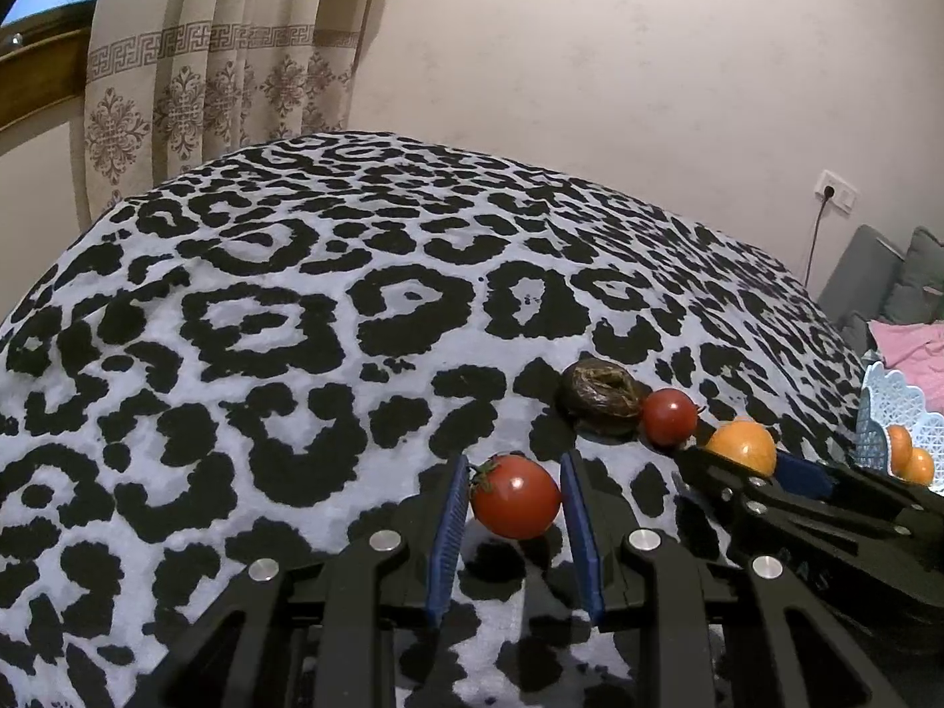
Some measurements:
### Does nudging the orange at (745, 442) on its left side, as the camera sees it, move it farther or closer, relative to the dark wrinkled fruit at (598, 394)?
farther

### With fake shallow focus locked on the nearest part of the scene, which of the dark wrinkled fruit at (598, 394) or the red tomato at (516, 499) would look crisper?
the red tomato

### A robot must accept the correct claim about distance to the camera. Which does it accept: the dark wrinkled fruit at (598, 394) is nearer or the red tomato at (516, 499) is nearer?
the red tomato is nearer

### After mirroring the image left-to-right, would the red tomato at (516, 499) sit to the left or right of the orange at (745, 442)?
right

